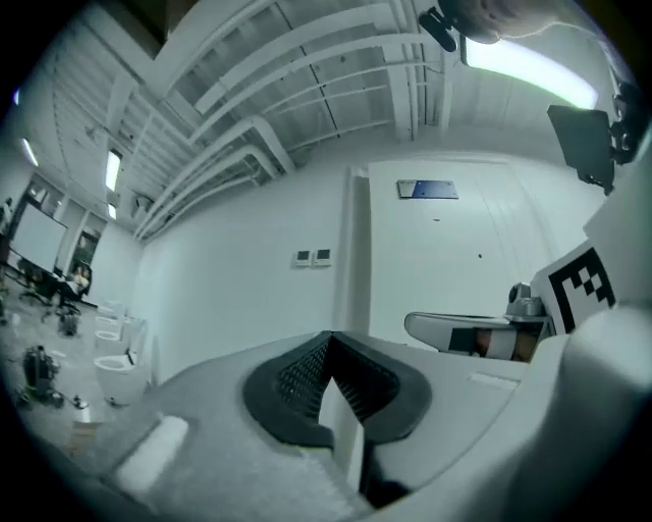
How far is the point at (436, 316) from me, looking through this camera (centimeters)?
11.2 cm
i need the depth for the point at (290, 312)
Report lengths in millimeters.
670 mm
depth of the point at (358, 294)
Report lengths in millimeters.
593 mm
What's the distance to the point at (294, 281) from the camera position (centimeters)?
72.1 cm
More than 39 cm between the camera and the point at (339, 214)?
Yes
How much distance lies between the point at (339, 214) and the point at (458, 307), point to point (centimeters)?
65.5 cm
